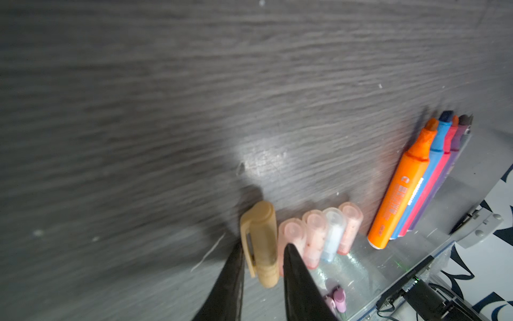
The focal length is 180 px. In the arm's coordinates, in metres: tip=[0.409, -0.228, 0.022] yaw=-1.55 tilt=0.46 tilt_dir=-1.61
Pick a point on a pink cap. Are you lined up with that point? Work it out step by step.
Pink cap: at (314, 217)
Where the gripper would land: (261, 256)
Gap right in the picture ≈ 0.035 m
Gap up in the picture ≈ 0.008 m
Picture right, in the arm's axes = (cos(yaw), sin(yaw)) = (cos(-1.55), sin(-1.55)) = (0.021, -1.000)
Picture up, in the arm's axes = (-sin(yaw), cos(yaw)) = (1.000, 0.021)
Move = gap right * picture right + gap up * picture up = 0.035 * (0.021, -1.000) + 0.008 * (1.000, 0.021) = (0.009, -0.035) m
Goal = tip + move = (0.409, -0.228) + (0.009, -0.035) = (0.418, -0.263) m
Distance to move = sqrt(0.009^2 + (-0.035)^2) = 0.036 m
Lined up (within 0.02 m)? 0.036 >= 0.02, so no
